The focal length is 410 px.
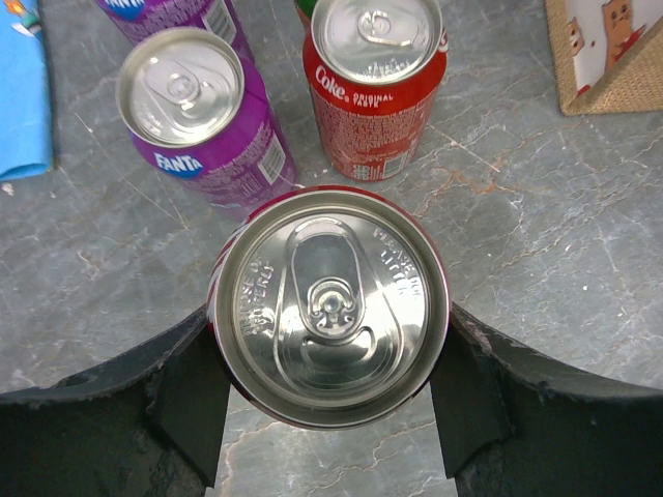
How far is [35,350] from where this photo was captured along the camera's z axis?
0.264 m

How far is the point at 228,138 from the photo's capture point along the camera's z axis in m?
0.168

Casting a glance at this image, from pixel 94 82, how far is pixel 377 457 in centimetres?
32.5

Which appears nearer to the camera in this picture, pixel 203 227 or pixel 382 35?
pixel 382 35

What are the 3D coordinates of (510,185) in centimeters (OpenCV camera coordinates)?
(11.3, -4.1, 26.5)

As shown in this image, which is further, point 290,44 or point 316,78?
point 290,44

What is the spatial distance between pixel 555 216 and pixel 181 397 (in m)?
0.252

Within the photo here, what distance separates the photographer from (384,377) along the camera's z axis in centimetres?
9.4

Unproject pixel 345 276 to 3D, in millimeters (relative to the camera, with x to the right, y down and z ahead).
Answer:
(2, 7, 94)

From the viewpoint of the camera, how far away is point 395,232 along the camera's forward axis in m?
0.098

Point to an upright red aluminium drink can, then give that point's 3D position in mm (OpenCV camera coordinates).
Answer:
[332,300], at (-1, 12, 93)

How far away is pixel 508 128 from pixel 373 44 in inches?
5.81

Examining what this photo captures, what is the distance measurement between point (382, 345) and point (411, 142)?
15.0cm

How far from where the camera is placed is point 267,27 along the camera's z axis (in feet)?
0.965

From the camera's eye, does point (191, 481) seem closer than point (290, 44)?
Yes

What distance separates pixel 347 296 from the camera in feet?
0.306

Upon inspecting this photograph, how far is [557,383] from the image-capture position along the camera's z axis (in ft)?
0.228

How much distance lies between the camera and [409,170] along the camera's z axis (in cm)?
27.1
